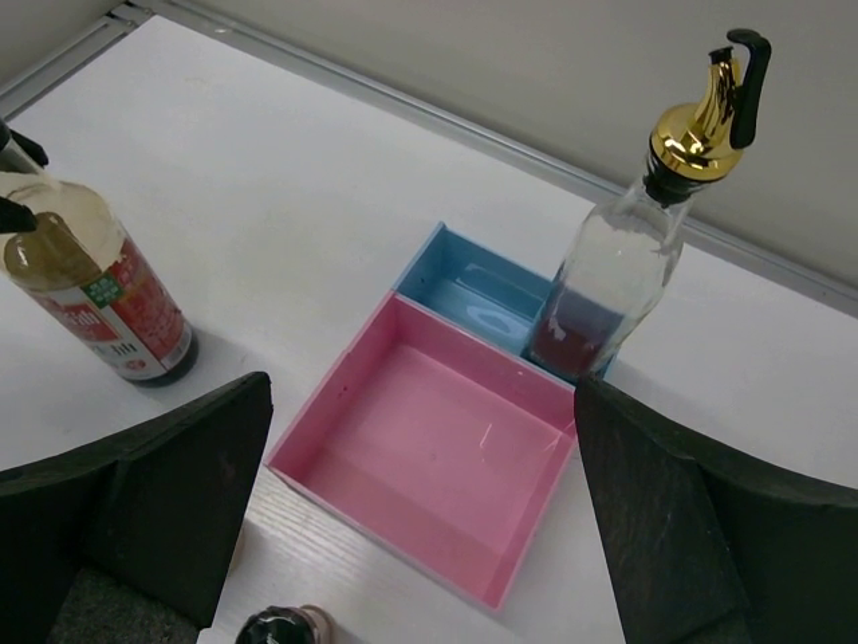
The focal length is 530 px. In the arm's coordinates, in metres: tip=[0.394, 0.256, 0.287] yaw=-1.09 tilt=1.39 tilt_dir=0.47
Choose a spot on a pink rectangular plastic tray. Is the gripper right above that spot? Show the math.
Pink rectangular plastic tray: at (431, 439)
Where the gripper would land: (416, 528)
Gap right in the picture ≈ 0.009 m
Gap up in the picture ≈ 0.065 m
Picture right, in the arm's axes = (cos(yaw), sin(yaw)) = (cos(-1.09), sin(-1.09)) = (0.462, -0.887)
Picture up, in the arm's axes = (-sin(yaw), cos(yaw)) = (0.887, 0.462)
Move = gap right · picture right + gap up · picture up = 0.009 · (0.462, -0.887) + 0.065 · (0.887, 0.462) = (0.062, 0.022) m
New position = tip + move = (0.394, 0.256) + (0.062, 0.022) = (0.456, 0.278) m
Distance to move = √(0.062² + 0.022²) = 0.066 m
Lined up (within 0.02 m)? 0.066 ≥ 0.02, so no
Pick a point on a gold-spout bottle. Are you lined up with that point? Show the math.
Gold-spout bottle: at (621, 260)
Where the gripper would land: (416, 528)
Gap right in the picture ≈ 0.098 m
Gap up in the picture ≈ 0.098 m
Picture right, in the arm's axes = (cos(yaw), sin(yaw)) = (cos(-1.09), sin(-1.09)) = (0.462, -0.887)
Picture up, in the arm's axes = (-sin(yaw), cos(yaw)) = (0.887, 0.462)
Move = gap right · picture right + gap up · picture up = 0.098 · (0.462, -0.887) + 0.098 · (0.887, 0.462) = (0.132, -0.042) m
New position = tip + move = (0.394, 0.256) + (0.132, -0.042) = (0.526, 0.214) m
Distance to move = √(0.132² + (-0.042)²) = 0.139 m
Lined up (within 0.02 m)? 0.139 ≥ 0.02, so no
